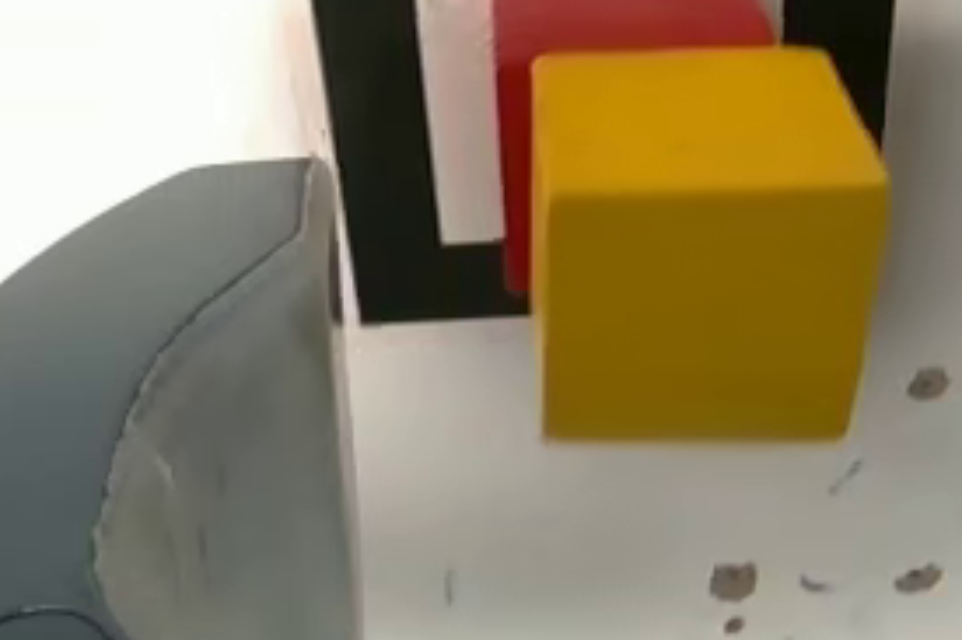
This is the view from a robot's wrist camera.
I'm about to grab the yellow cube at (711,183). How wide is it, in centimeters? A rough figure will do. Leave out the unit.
4

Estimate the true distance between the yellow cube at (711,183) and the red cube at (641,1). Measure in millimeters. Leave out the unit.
60

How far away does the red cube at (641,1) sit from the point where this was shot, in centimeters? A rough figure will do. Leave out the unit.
21

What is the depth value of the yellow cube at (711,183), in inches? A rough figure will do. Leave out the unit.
6

